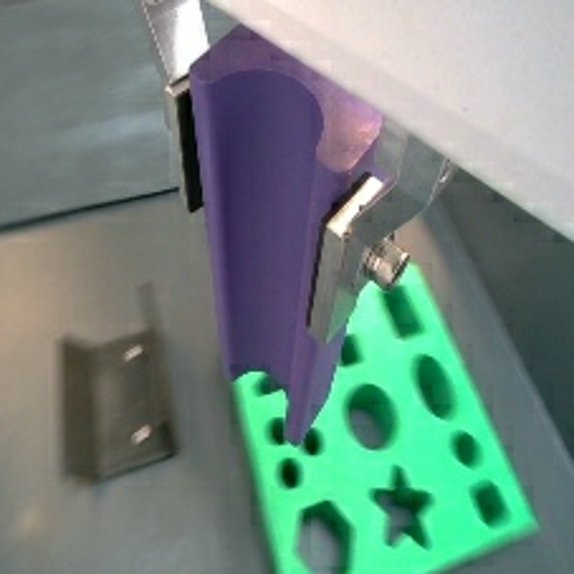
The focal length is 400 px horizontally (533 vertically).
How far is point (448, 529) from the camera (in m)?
0.345
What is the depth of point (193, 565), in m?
0.378
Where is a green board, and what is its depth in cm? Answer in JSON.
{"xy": [403, 476], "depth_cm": 36.8}
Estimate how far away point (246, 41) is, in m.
0.130
